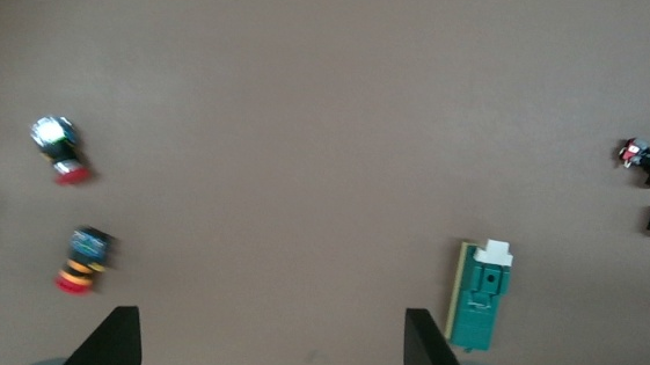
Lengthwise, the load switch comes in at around 134 mm.
